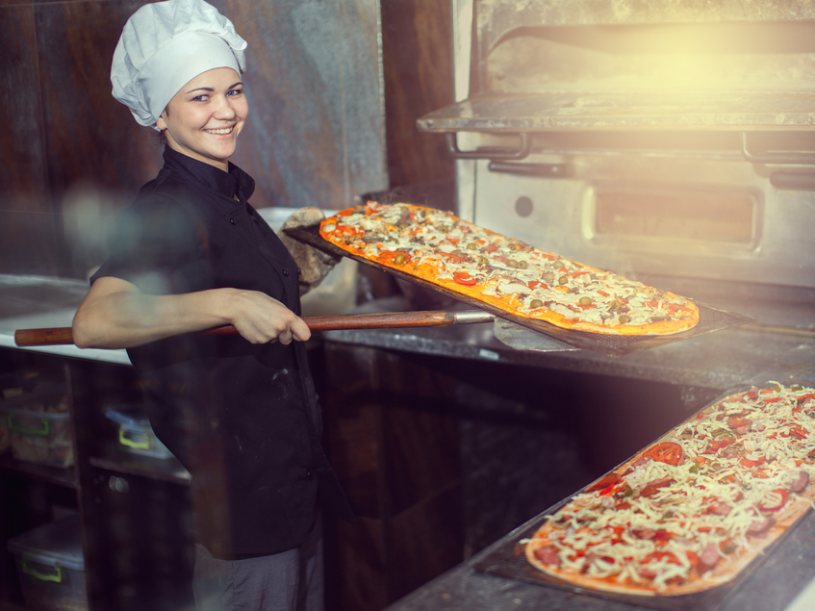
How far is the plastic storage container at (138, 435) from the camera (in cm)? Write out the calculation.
Edges: (105, 406), (173, 456)
Actual size ≈ 28.5 cm
Size in the image = sqrt((173 - 105)^2 + (456 - 406)^2) = 84 px
Focal length ≈ 810 px
Distance from the camera = focal length * actual size / size in the image = 810 * 28.5 / 84 = 274.8 cm
